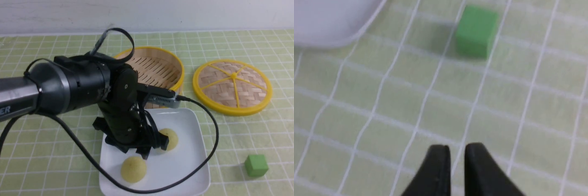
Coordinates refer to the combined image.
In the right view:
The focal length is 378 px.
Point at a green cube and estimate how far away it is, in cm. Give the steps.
Location: (477, 31)
Endpoints: (468, 58), (482, 7)
Span in pixels = √((482 − 468)² + (58 − 7)²) = 53 px
Physical span ≈ 5.5 cm
Distance from the camera = focal length × physical span / span in pixels = 378 × 5.5 / 53 = 39.2 cm
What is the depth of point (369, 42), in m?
0.417
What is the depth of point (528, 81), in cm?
38.2
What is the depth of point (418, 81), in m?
0.394
